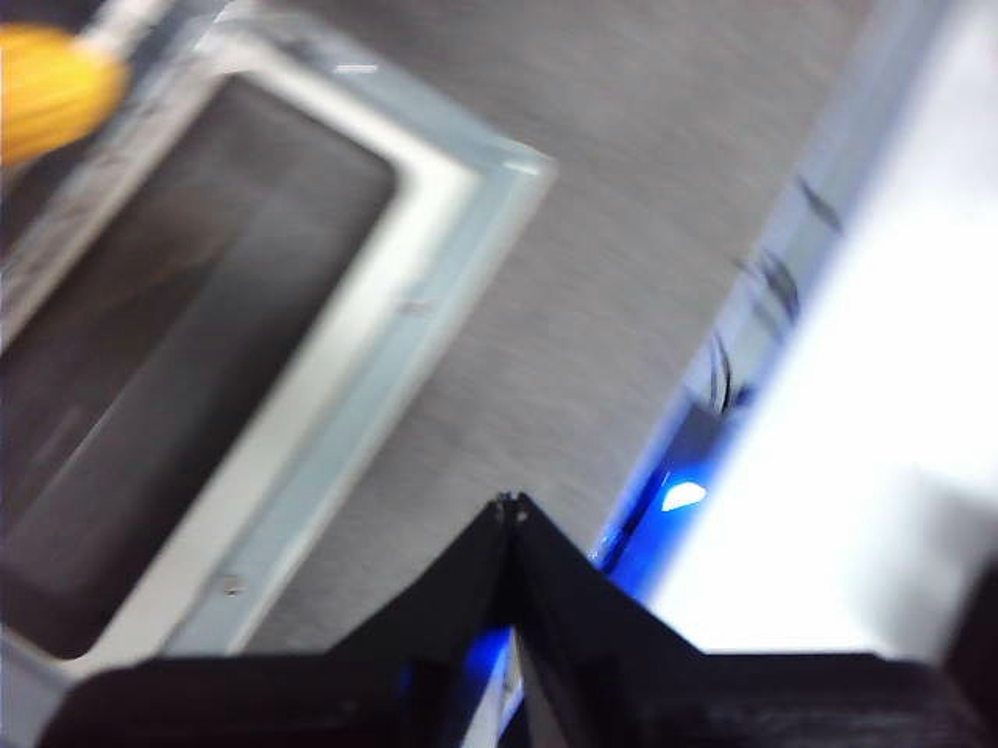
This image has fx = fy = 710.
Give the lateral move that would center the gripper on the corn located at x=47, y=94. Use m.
Approximately 0.162 m left.

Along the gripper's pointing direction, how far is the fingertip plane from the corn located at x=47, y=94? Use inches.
Still 6.3 in.

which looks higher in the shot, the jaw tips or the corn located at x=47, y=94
In the shot, the corn located at x=47, y=94 appears higher than the jaw tips.

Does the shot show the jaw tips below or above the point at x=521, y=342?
In the shot, the jaw tips are below the point at x=521, y=342.

